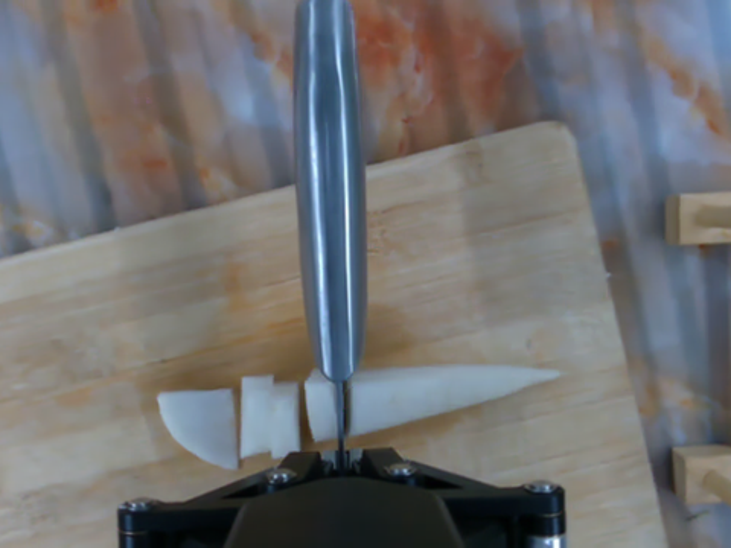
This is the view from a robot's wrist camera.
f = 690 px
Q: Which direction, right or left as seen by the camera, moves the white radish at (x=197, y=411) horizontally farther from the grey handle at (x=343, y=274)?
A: left
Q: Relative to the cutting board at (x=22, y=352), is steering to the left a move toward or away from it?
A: toward
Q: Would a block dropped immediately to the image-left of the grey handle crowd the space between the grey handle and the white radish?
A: yes
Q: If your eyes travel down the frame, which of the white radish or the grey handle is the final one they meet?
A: the white radish
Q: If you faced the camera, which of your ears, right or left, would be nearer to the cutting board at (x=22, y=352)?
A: right
